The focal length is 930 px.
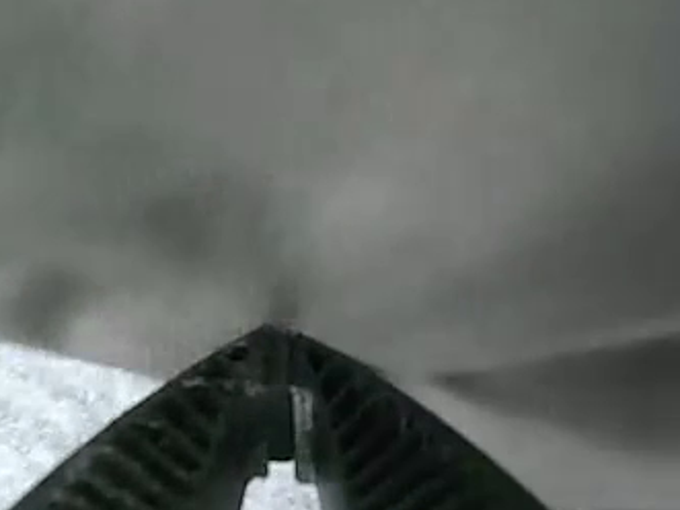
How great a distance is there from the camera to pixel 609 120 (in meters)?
0.110

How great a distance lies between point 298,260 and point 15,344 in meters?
0.063

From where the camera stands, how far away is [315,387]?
0.409 feet

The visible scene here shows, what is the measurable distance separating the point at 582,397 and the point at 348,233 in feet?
0.148

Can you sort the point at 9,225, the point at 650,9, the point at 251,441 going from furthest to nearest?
the point at 9,225 > the point at 251,441 > the point at 650,9

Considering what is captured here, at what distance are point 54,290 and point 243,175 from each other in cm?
4.6

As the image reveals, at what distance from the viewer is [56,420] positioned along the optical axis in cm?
18.5

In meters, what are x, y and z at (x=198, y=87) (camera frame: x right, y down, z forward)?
(-0.018, -0.022, 0.120)

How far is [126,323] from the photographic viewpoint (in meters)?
0.158

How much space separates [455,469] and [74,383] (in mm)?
92

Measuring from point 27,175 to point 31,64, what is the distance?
2.1cm

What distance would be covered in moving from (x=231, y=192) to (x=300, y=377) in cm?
2.8

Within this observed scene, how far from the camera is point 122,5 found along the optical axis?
113 millimetres

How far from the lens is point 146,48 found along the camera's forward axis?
117mm

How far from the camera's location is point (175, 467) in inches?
4.15

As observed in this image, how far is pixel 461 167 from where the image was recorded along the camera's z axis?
0.394 ft

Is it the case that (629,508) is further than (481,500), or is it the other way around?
(629,508)

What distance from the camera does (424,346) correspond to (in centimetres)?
14.1

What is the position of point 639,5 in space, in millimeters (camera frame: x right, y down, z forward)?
(32, -27, 100)

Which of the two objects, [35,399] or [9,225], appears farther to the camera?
[35,399]

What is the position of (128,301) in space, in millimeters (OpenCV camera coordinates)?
(-35, 8, 154)

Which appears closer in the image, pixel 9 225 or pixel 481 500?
pixel 481 500

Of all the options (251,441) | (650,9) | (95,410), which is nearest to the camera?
(650,9)
